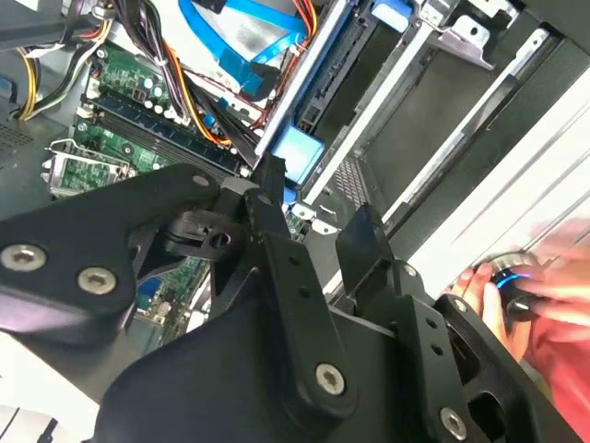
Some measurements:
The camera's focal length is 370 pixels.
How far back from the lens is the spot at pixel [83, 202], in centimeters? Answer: I'd say 7.7 cm.
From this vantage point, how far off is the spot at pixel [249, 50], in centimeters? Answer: The spot at pixel [249, 50] sits about 31.7 cm away.
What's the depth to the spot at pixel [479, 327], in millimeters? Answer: About 106 mm.
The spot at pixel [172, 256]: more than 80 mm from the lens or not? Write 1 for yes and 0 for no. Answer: 1
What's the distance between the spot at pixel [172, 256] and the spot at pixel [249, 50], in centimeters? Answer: Straight line: 26.7 cm.
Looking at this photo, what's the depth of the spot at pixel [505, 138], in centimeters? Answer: That's 17.2 cm.
